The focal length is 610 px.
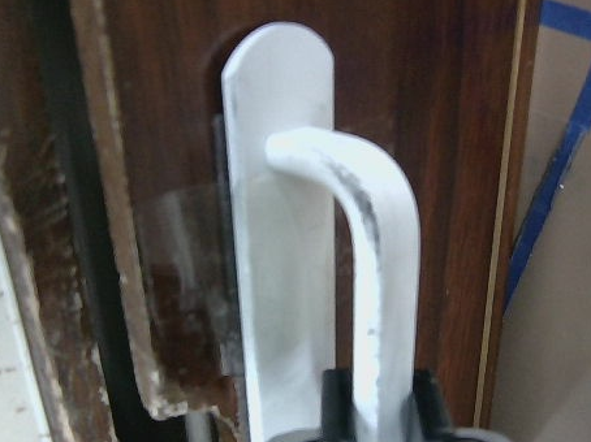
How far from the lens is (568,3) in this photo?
22.7 centimetres

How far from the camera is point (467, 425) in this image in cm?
29.2

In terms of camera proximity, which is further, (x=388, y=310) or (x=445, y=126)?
(x=445, y=126)

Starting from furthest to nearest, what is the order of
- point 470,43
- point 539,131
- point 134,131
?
point 539,131
point 470,43
point 134,131

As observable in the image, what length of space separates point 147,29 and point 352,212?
1.98 inches

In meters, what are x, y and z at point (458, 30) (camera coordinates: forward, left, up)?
(0.206, -0.055, 0.064)

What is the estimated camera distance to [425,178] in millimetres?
216

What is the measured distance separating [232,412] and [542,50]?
0.185 metres

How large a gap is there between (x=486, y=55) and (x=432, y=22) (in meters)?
0.037

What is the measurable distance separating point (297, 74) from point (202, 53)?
2.1cm

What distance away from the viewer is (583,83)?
0.230 metres

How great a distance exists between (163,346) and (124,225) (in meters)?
0.029

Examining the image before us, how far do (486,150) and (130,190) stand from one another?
160 mm

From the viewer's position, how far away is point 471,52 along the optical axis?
0.214 m

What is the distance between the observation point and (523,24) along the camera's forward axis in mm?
232

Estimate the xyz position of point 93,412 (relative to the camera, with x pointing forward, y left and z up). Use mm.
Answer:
(146, 48, -46)

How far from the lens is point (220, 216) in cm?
13.3

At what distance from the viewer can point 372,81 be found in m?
0.175

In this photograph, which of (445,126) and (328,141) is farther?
(445,126)

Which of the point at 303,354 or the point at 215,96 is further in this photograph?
the point at 303,354

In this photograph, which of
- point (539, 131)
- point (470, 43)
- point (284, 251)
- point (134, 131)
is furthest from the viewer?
point (539, 131)

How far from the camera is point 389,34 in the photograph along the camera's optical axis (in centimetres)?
17.6

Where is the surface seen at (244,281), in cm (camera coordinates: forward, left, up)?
(13.9, 1.2, -1.4)
